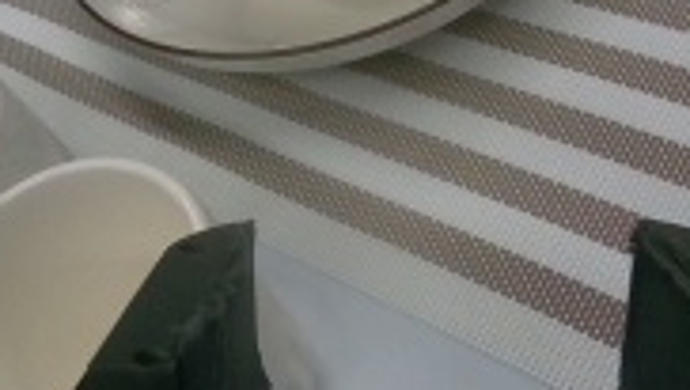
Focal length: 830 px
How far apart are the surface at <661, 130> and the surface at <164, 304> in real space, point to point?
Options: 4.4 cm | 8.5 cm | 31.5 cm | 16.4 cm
16.4 cm
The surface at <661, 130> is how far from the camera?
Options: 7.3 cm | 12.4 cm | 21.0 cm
21.0 cm
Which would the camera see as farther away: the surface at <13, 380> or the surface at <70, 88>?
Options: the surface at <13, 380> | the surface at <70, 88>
the surface at <70, 88>
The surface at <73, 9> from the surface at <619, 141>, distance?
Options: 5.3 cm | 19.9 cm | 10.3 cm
19.9 cm
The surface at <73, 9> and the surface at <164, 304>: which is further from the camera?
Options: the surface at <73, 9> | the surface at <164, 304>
the surface at <73, 9>
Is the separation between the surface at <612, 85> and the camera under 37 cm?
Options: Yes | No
Yes
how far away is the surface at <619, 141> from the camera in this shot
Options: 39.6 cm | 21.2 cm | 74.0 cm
21.2 cm
